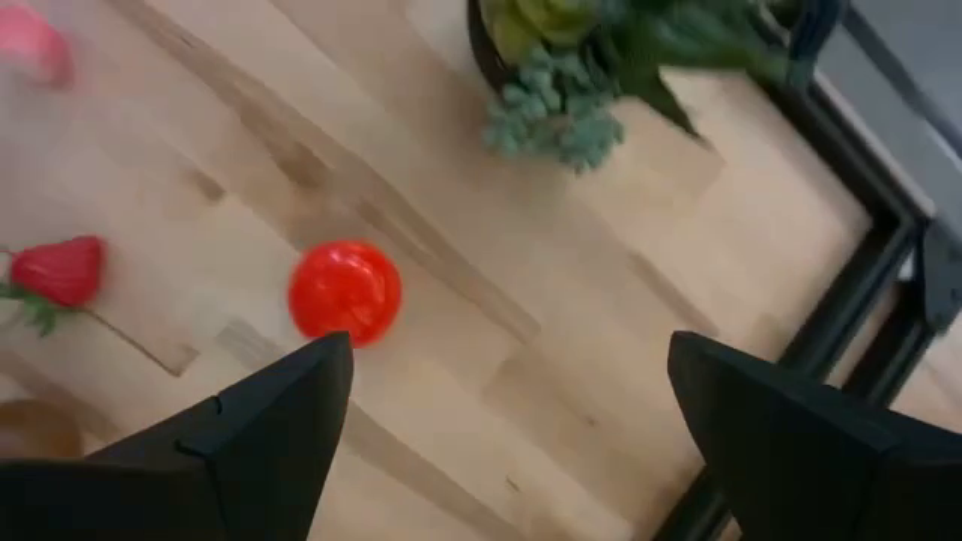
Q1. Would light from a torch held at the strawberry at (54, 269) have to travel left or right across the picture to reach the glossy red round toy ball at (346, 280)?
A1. right

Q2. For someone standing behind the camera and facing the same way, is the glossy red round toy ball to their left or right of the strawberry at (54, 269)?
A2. right

